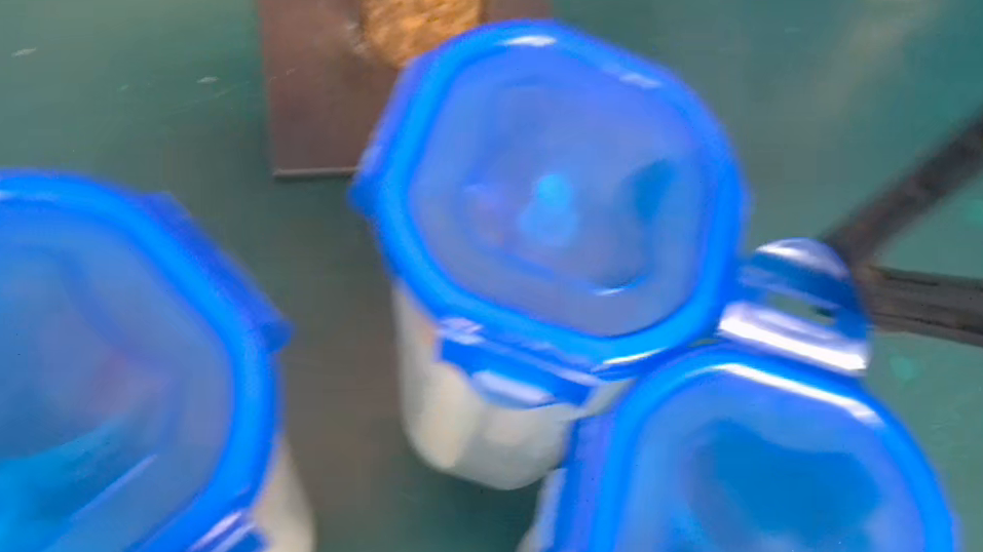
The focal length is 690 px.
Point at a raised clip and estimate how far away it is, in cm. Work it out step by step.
Location: (801, 290)
Opposite edges: (739, 280), (868, 320)
Size in pixels = sqrt((868 - 739)^2 + (320 - 280)^2) = 135 px
Physical size: about 2.9 cm
Depth = focal length * physical size / size in pixels = 690 * 2.9 / 135 = 14.8 cm
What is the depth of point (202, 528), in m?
0.113
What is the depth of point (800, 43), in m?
0.396
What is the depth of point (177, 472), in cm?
11.7
